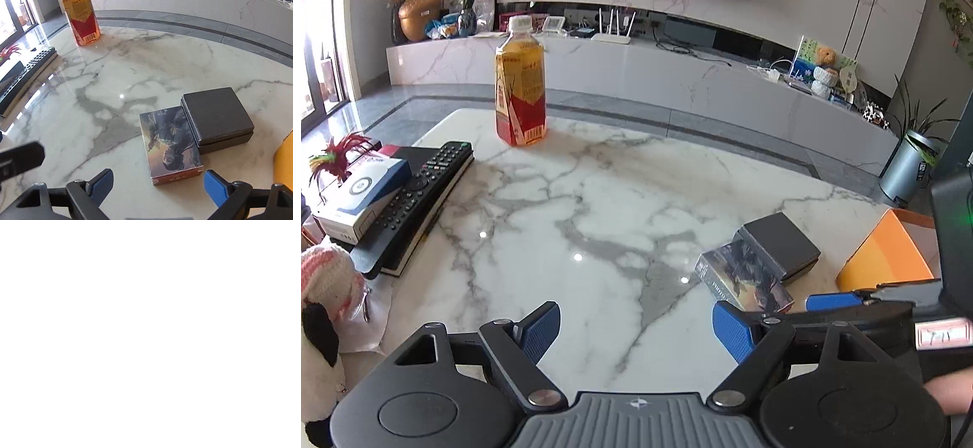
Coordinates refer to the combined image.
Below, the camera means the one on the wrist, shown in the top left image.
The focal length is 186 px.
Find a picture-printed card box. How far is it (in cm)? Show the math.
Pixel: (171, 144)
Edge pixels: (146, 150), (194, 139)
Apparent span = √((194 − 146)² + (150 − 139)²) = 49 px
Physical span ≈ 5.3 cm
Depth = focal length × physical span ÷ apparent span = 186 × 5.3 ÷ 49 = 20.1 cm
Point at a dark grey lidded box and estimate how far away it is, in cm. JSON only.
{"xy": [217, 117], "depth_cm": 20.1}
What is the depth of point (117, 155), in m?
0.219
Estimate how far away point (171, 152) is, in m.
0.192
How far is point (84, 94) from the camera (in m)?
0.285
